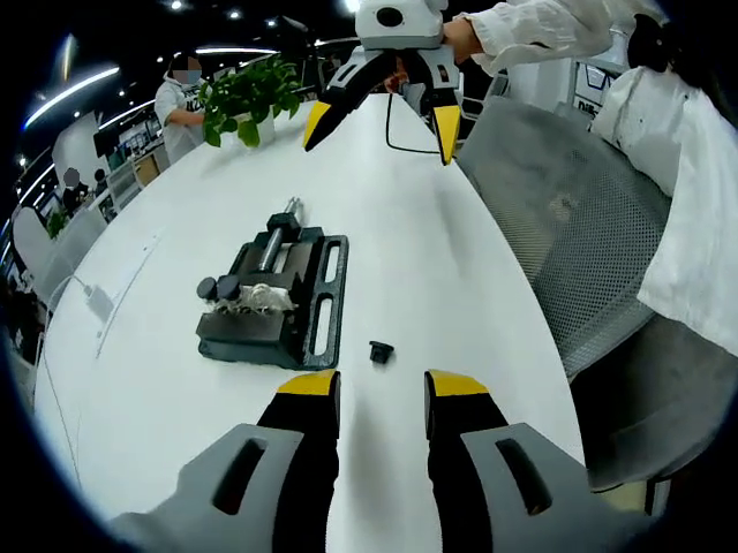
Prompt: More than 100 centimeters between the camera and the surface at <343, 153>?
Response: no

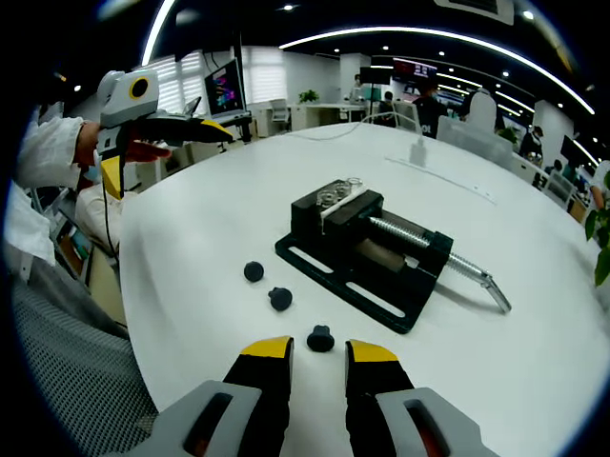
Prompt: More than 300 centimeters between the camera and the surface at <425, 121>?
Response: no

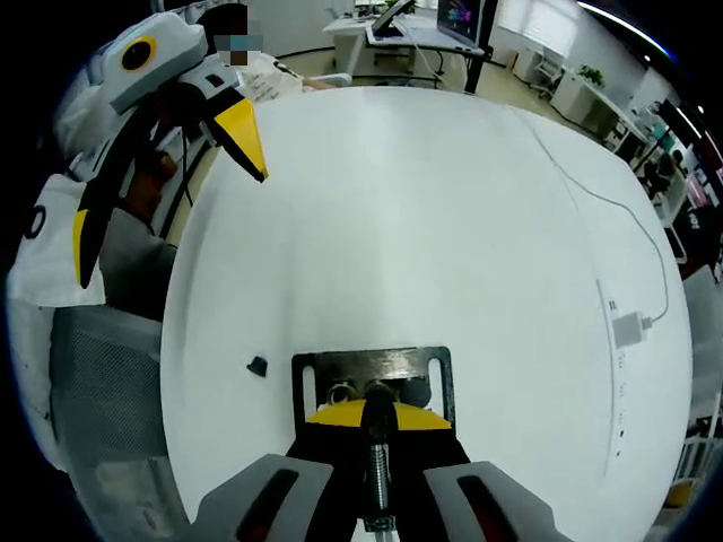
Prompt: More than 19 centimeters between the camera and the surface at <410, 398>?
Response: no

